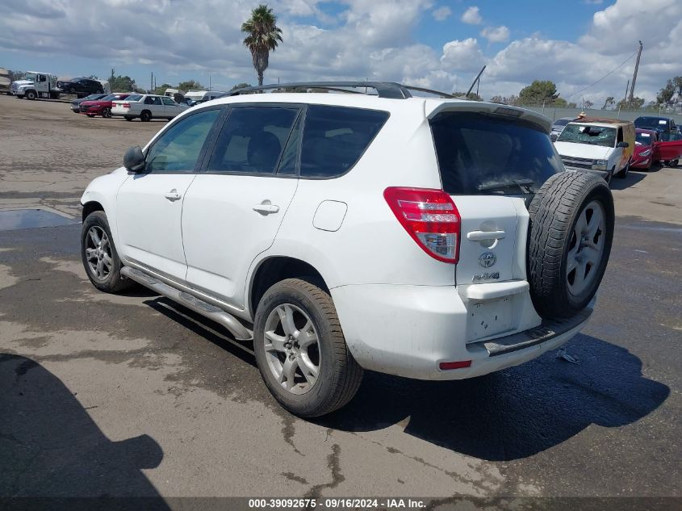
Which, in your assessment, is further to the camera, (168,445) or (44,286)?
(44,286)

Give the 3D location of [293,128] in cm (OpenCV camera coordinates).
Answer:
(-31, -82, 382)

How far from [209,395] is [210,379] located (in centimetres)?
23

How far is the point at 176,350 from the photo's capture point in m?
4.48

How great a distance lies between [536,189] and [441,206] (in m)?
0.92

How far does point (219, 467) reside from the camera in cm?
304

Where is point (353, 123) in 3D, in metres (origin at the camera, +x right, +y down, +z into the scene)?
(0.08, -0.78, 3.49)

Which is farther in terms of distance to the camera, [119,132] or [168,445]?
[119,132]

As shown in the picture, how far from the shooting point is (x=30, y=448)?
311cm

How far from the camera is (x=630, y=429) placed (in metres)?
3.72

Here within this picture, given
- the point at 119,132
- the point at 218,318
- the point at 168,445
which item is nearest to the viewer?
the point at 168,445

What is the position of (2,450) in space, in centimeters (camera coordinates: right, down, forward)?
(-177, 102, 307)

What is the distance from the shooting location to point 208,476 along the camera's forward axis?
2.97m

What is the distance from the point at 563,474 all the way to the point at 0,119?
29340 mm

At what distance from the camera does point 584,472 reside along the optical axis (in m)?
3.20

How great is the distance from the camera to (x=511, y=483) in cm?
307

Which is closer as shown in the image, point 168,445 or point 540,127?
point 168,445

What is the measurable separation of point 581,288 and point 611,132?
1612 cm

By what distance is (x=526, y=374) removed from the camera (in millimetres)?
4480

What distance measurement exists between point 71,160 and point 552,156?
1525cm

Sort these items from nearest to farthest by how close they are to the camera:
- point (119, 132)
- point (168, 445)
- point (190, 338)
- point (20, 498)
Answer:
point (20, 498), point (168, 445), point (190, 338), point (119, 132)

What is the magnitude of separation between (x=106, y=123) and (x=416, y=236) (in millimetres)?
32268

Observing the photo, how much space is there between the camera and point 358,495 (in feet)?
9.52
